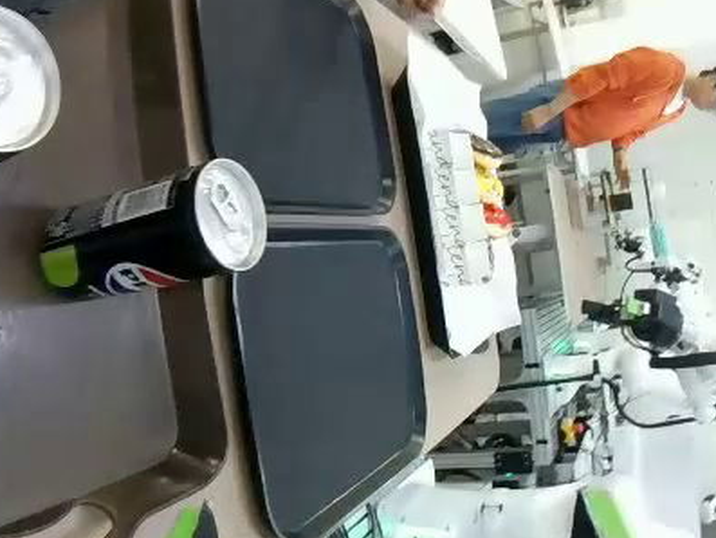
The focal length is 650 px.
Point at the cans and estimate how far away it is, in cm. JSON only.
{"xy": [159, 230], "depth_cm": 27.4}
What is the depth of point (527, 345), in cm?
271.4
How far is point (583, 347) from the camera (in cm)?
279.7
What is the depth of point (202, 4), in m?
0.471
